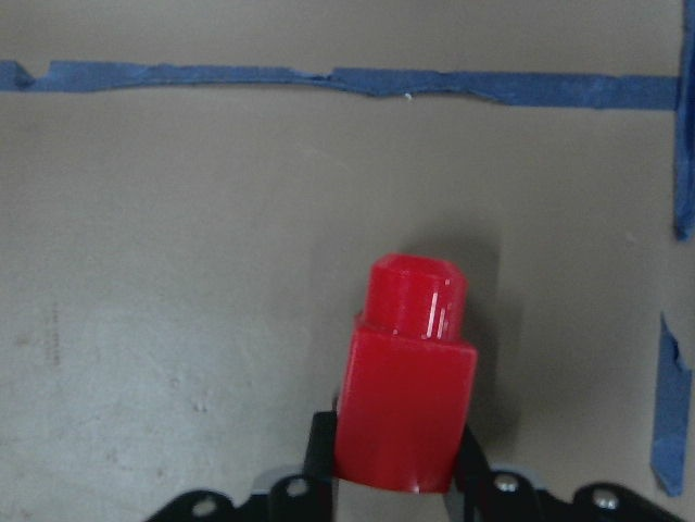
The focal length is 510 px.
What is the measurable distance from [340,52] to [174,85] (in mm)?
52

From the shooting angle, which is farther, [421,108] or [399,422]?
[421,108]

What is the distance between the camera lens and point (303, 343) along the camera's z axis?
158mm

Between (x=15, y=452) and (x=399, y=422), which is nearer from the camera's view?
(x=399, y=422)

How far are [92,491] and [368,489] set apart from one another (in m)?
0.09

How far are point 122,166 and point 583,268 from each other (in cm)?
14.5

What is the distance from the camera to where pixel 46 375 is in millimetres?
164

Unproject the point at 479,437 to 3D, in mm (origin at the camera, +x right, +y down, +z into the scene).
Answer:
(40, 54, 156)

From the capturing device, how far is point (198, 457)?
0.533 ft

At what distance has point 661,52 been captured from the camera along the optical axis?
145 mm

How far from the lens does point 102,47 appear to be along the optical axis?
0.16 m

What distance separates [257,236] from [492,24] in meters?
0.09

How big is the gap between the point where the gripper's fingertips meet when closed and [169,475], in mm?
71

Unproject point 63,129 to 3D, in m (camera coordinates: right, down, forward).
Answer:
(-0.090, -0.041, 0.159)

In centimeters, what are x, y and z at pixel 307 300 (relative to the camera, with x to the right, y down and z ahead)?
(-1.3, 1.2, 15.7)

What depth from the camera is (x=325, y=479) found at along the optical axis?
0.388 ft

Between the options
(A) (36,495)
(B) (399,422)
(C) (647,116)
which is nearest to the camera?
(B) (399,422)

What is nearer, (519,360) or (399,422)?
(399,422)

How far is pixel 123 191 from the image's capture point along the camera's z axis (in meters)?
0.16

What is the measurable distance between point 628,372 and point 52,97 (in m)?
0.20

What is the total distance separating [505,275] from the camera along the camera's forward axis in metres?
0.15

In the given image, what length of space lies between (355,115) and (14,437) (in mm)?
153

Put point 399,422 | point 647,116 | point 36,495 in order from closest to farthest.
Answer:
point 399,422 → point 647,116 → point 36,495

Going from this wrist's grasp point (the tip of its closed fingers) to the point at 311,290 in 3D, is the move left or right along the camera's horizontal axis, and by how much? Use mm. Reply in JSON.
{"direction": "left", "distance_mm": 24}

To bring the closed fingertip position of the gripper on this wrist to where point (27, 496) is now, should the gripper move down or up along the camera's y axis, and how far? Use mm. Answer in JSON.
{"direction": "down", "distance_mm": 21}

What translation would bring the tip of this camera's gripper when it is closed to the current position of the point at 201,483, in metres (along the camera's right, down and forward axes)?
(-0.060, 0.014, 0.003)

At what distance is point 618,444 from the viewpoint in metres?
0.15
